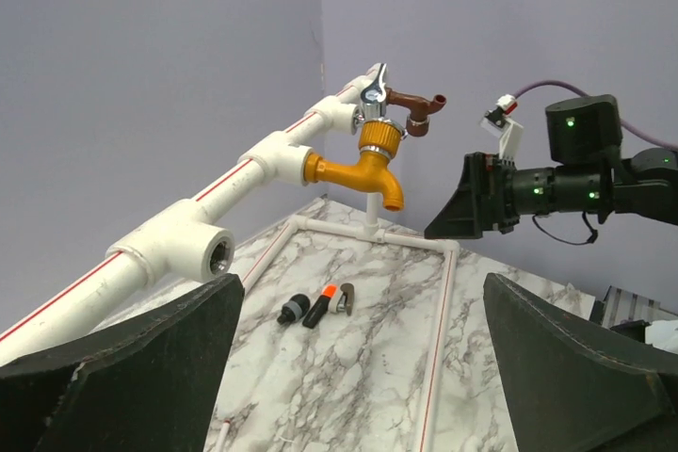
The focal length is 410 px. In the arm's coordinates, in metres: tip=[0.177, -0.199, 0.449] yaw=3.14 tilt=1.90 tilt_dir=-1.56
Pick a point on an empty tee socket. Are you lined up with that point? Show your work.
Empty tee socket: pixel (209, 252)
Going straight down, the gripper lands: below the image
Error right in the image ≈ -0.097 m
Error up in the image ≈ 0.096 m
Image right, in the arm's axes = (cos(yaw), sin(yaw)) = (cos(3.14), sin(3.14)) = (-1.000, 0.002)
Image up, in the arm's axes = (-sin(yaw), cos(yaw)) = (-0.002, -1.000)
Move = error right × image right + error up × image up = -0.097 × (-1.000, 0.002) + 0.096 × (-0.002, -1.000) = (0.097, -0.096) m
Goal = tip + move = (0.177, -0.199) + (0.097, -0.096) = (0.274, -0.295) m
Distance to move = √(0.097² + (-0.096)²) = 0.136 m
Lined up (within 0.02 m)? 0.136 ≥ 0.02, so no
